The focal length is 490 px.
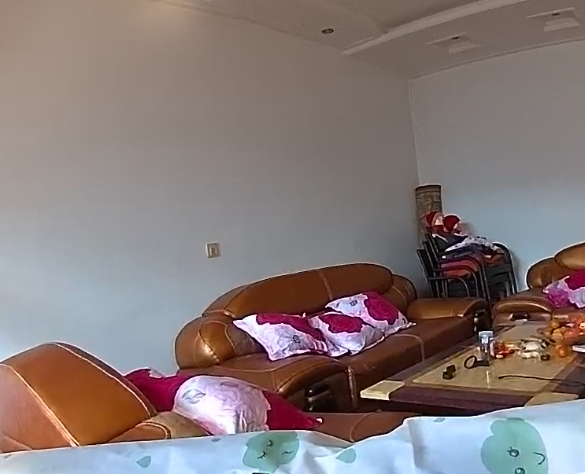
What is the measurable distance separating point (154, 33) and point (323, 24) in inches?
57.17

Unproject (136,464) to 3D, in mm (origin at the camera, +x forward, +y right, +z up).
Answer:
(353, -138, -173)

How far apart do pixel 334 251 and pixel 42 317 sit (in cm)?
231.3

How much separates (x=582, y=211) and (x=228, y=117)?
306.9 centimetres

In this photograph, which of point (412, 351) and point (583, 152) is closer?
point (412, 351)

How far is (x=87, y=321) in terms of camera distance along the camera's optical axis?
2.455 metres

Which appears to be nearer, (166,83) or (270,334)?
(270,334)

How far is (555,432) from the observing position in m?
0.267

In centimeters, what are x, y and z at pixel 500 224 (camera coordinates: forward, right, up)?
(430.1, 194.1, 17.0)

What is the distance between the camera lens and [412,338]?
2849 millimetres

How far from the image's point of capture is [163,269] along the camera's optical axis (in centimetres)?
284.9

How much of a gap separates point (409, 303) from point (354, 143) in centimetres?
153.7

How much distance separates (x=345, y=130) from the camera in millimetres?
4202

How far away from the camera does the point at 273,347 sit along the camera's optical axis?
246.2 cm

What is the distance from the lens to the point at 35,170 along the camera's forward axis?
2.371 m

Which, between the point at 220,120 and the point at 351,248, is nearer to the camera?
the point at 220,120

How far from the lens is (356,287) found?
11.588 feet

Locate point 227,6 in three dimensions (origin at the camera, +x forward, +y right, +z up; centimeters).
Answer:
(330.0, -56.7, 171.9)

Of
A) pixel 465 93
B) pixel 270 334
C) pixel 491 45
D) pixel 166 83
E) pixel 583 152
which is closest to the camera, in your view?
pixel 270 334

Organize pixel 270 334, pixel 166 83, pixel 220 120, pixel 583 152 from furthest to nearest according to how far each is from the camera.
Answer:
pixel 583 152 > pixel 220 120 > pixel 166 83 > pixel 270 334

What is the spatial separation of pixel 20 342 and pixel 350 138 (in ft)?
10.214

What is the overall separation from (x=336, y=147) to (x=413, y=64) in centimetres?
139.1

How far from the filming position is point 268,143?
358.2cm
